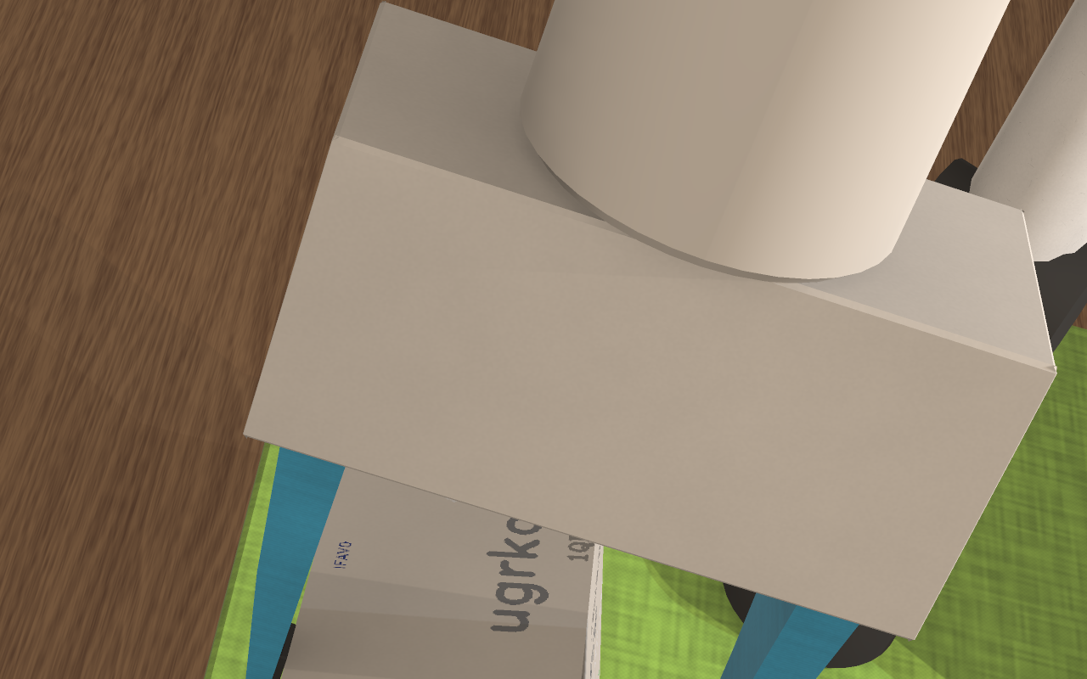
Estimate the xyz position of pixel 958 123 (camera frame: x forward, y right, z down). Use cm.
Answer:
(279.9, 51.0, -26.6)

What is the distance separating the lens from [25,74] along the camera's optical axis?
239.2cm

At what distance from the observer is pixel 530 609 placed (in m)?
0.467

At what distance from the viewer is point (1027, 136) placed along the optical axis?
28.98 inches

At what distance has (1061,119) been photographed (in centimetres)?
72.6

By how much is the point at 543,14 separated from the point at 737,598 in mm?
1908

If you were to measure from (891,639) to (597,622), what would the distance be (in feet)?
1.239

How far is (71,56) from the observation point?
7.980 feet

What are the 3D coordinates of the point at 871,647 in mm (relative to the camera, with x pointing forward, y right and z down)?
(871, 126, 118)

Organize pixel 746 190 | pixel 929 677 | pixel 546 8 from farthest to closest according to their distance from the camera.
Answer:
pixel 546 8, pixel 929 677, pixel 746 190

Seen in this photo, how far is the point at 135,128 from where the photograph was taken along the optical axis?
2.379 m

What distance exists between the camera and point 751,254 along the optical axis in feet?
1.184

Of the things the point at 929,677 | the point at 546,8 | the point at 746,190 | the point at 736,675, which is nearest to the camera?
the point at 746,190

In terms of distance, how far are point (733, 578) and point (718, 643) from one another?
47.6cm

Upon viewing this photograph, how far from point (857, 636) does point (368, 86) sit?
1.727ft

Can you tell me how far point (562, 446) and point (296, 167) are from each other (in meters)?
2.042

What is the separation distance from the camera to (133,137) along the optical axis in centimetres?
236.9

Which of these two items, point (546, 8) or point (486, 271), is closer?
point (486, 271)

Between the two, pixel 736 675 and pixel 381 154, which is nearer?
pixel 381 154

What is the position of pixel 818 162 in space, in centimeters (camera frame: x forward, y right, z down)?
(35.3, 4.3, -2.7)

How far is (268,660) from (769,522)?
0.367 ft

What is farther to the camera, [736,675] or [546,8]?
[546,8]

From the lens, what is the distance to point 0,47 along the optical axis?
2.411m
